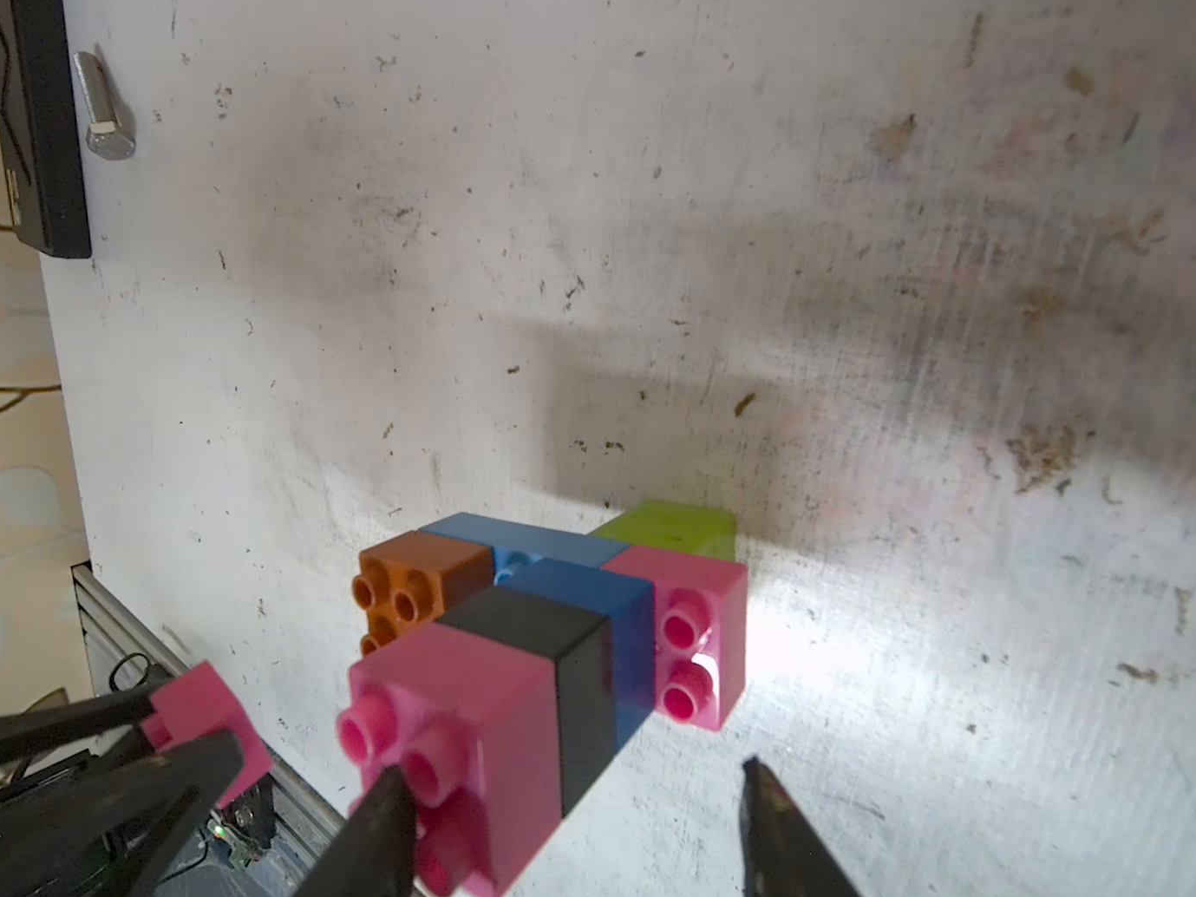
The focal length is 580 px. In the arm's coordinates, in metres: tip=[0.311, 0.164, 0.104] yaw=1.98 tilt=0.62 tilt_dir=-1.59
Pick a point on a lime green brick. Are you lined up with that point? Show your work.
Lime green brick: pixel (663, 524)
Going straight down, the gripper lands at: (705, 659)
Offset right in the image ≈ -0.027 m
Offset up in the image ≈ 0.017 m
Image right, in the arm's axes = (cos(yaw), sin(yaw)) = (cos(1.98), sin(1.98)) = (-0.398, 0.917)
Image up, in the arm's axes = (-sin(yaw), cos(yaw)) = (-0.917, -0.398)
Move = offset right * image right + offset up * image up = -0.027 * (-0.398, 0.917) + 0.017 * (-0.917, -0.398) = (-0.005, -0.032) m
Goal = tip + move = (0.311, 0.164) + (-0.005, -0.032) = (0.306, 0.132) m
Length of the move = sqrt((-0.005)^2 + (-0.032)^2) = 0.032 m
Lined up (within 0.02 m)? 0.032 >= 0.02, so no
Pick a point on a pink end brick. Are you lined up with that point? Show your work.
Pink end brick: pixel (697, 585)
Going straight down, the gripper lands at: (705, 659)
Offset right in the image ≈ -0.004 m
Offset up in the image ≈ 0.015 m
Image right, in the arm's axes = (cos(yaw), sin(yaw)) = (cos(1.98), sin(1.98)) = (-0.398, 0.917)
Image up, in the arm's axes = (-sin(yaw), cos(yaw)) = (-0.917, -0.398)
Move = offset right * image right + offset up * image up = -0.004 * (-0.398, 0.917) + 0.015 * (-0.917, -0.398) = (-0.012, -0.010) m
Goal = tip + move = (0.311, 0.164) + (-0.012, -0.010) = (0.299, 0.154) m
Length of the move = sqrt((-0.012)^2 + (-0.010)^2) = 0.016 m
Lined up (within 0.02 m)? 0.016 < 0.02, so yes
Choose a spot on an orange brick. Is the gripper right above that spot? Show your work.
Orange brick: pixel (420, 572)
Going straight down, the gripper lands at: (705, 659)
Offset right in the image ≈ -0.073 m
Offset up in the image ≈ 0.011 m
Image right, in the arm's axes = (cos(yaw), sin(yaw)) = (cos(1.98), sin(1.98)) = (-0.398, 0.917)
Image up, in the arm's axes = (-sin(yaw), cos(yaw)) = (-0.917, -0.398)
Move = offset right * image right + offset up * image up = -0.073 * (-0.398, 0.917) + 0.011 * (-0.917, -0.398) = (0.019, -0.071) m
Goal = tip + move = (0.311, 0.164) + (0.019, -0.071) = (0.330, 0.093) m
Length of the move = sqrt(0.019^2 + (-0.071)^2) = 0.073 m
Lined up (within 0.02 m)? 0.073 >= 0.02, so no
